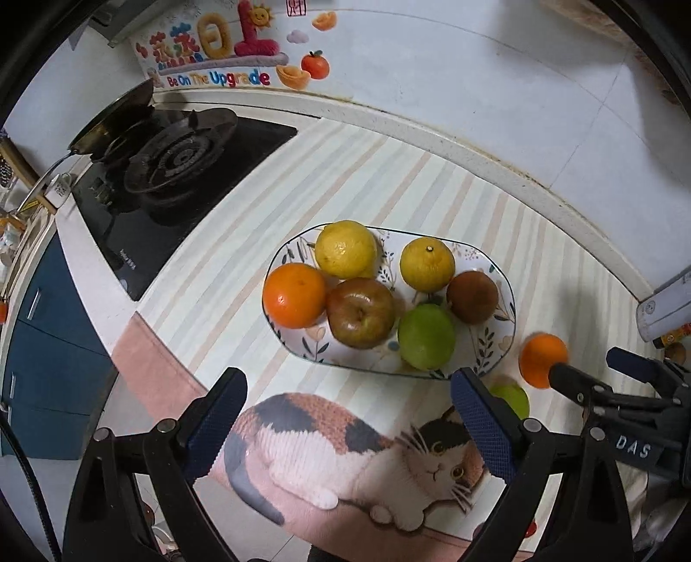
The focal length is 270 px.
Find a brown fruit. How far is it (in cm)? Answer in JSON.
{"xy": [472, 296], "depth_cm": 23.4}
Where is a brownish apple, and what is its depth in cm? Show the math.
Location: (361, 318)
Endpoints: (354, 278), (373, 347)
Apparent span = sqrt((373 - 354)^2 + (347 - 278)^2) = 72 px
Physical span: about 6.3 cm
Distance from the camera = focal length * physical span / apparent span = 270 * 6.3 / 72 = 23.6 cm
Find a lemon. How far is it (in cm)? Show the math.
Location: (346, 255)
Endpoints: (314, 251), (380, 248)
Apparent span = sqrt((380 - 314)^2 + (251 - 248)^2) = 66 px
Physical span: about 6.6 cm
Distance from the camera = focal length * physical span / apparent span = 270 * 6.6 / 66 = 27.0 cm
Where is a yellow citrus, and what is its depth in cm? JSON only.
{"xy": [428, 264], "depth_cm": 24.5}
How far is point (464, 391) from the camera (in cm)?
9.8
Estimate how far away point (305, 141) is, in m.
0.407
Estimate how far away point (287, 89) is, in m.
0.420
